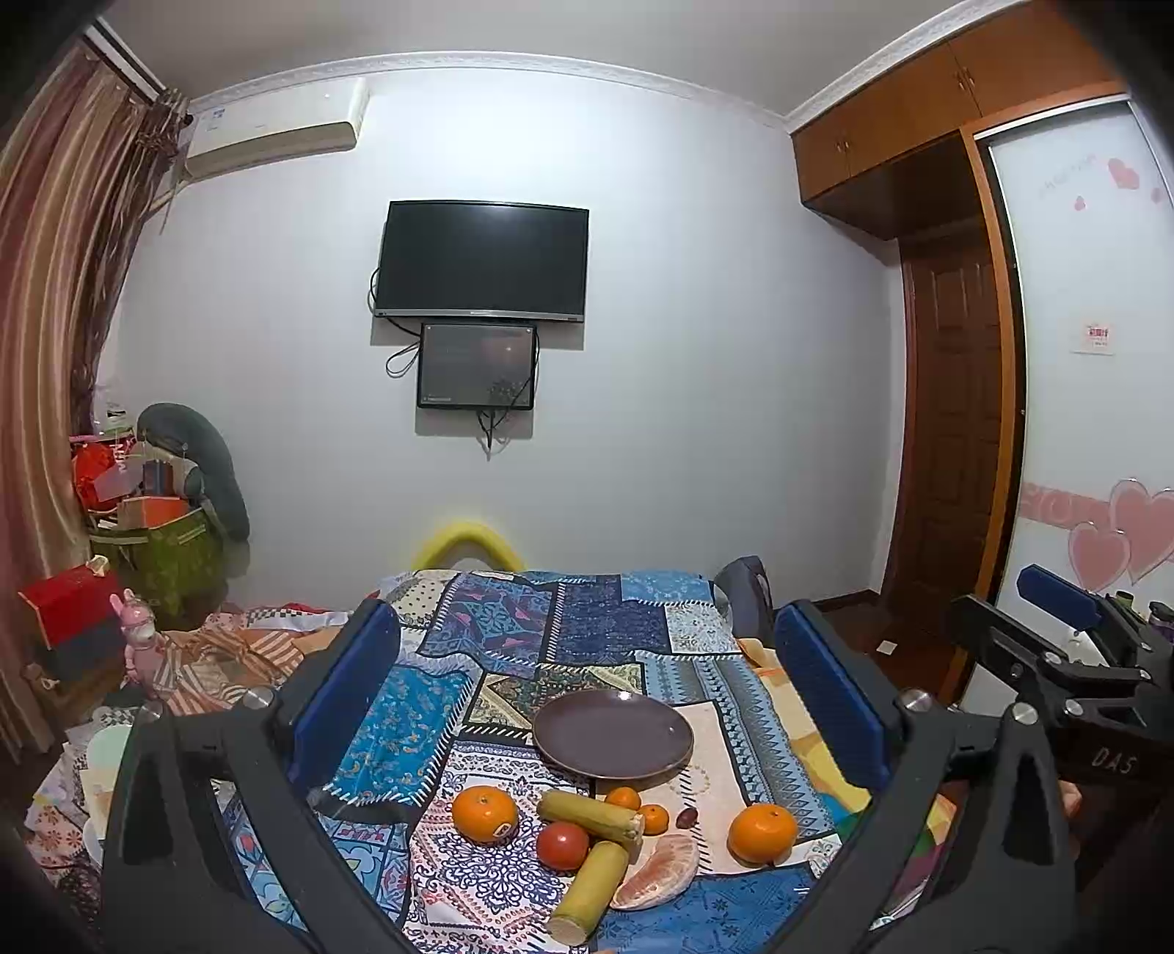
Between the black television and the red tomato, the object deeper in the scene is the black television.
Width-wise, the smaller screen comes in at 0.387 metres.
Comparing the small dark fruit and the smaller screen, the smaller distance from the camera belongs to the small dark fruit.
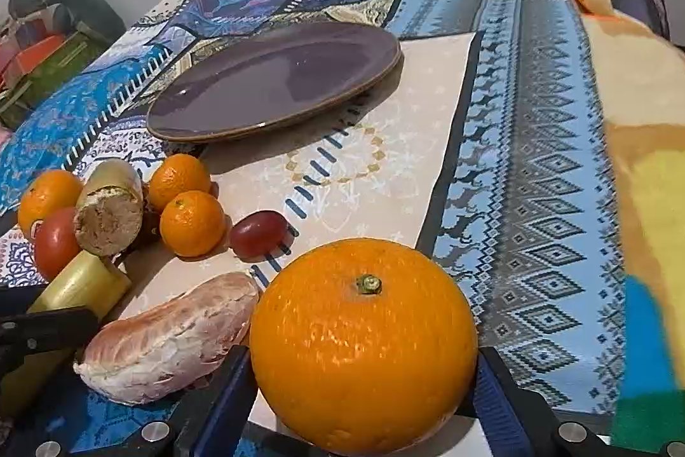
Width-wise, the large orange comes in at 0.062 metres.
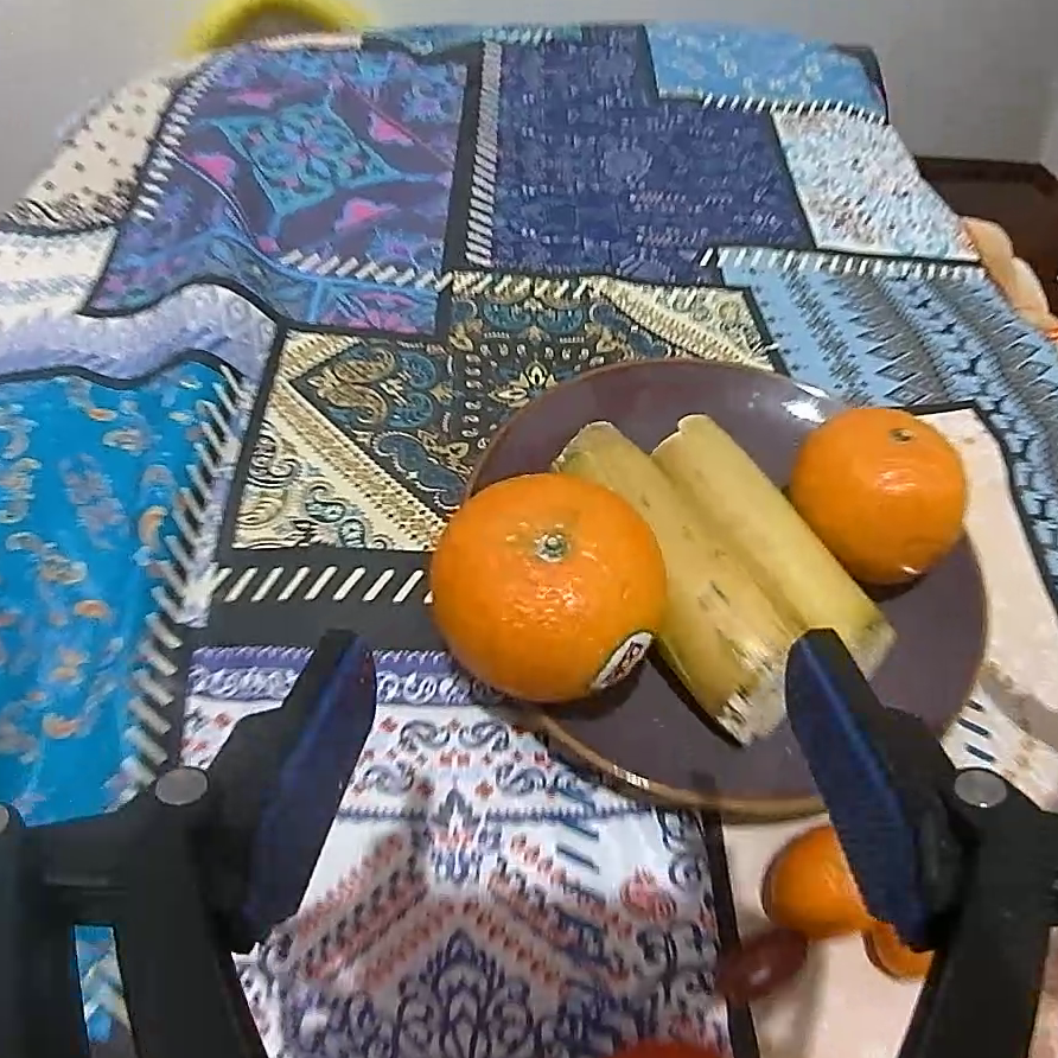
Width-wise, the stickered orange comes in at 0.063 metres.
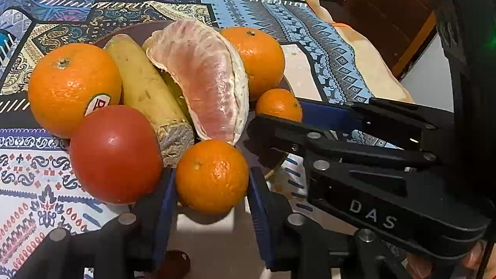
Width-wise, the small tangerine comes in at 0.035 metres.
